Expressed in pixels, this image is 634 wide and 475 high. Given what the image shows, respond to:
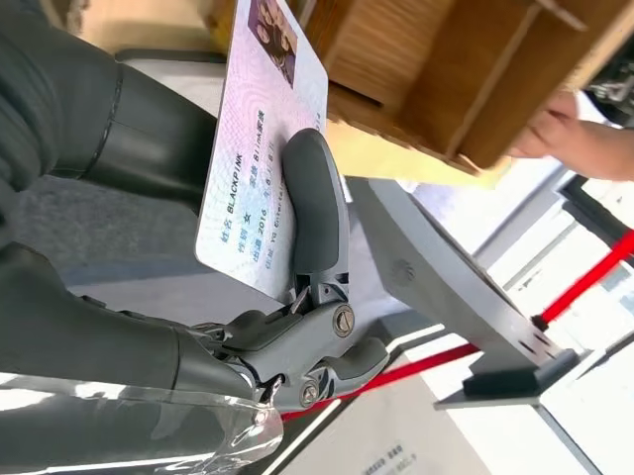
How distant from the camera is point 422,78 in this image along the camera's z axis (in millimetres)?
272

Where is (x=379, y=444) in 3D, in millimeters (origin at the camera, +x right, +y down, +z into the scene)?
(461, 1527, 3106)

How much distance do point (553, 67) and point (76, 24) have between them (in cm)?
25.4

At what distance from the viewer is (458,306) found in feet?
4.02

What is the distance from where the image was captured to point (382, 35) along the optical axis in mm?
250

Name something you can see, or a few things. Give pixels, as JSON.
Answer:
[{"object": "ID card", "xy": [255, 148]}]

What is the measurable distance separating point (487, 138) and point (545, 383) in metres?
0.96

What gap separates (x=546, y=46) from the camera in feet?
0.79

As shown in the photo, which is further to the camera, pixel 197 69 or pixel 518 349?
pixel 518 349

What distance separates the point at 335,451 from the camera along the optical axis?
10.885 ft

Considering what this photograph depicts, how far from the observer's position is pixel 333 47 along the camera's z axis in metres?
0.23

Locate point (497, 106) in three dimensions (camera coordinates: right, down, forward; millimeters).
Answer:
(111, -81, 264)

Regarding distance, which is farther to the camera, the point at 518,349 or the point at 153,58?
the point at 518,349

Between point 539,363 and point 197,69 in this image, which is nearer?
point 197,69

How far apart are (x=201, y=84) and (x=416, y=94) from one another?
13.4 cm

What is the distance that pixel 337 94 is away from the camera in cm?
25.8

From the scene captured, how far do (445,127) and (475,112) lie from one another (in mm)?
19

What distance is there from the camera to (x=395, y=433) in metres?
3.04
